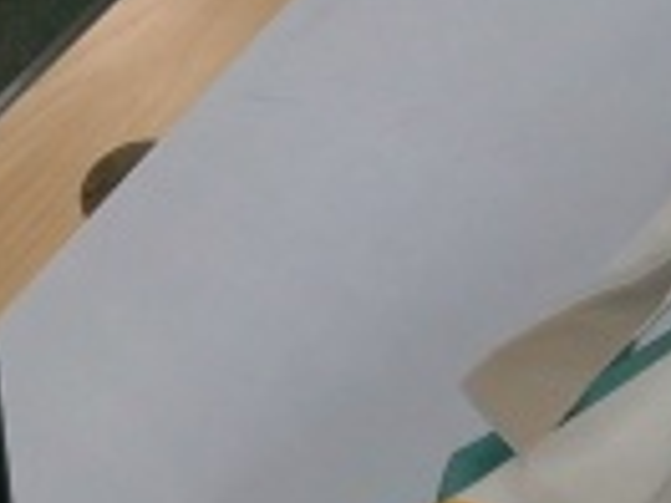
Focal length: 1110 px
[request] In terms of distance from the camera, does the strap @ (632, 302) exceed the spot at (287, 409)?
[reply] No.
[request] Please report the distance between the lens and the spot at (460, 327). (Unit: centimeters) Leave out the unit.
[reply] 38.1
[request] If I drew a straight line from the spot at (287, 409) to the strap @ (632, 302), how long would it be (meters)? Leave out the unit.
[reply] 0.188
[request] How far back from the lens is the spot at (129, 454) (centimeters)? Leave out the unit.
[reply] 37.6
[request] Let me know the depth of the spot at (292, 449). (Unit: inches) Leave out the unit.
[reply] 14.4
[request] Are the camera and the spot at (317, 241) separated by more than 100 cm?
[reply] No.
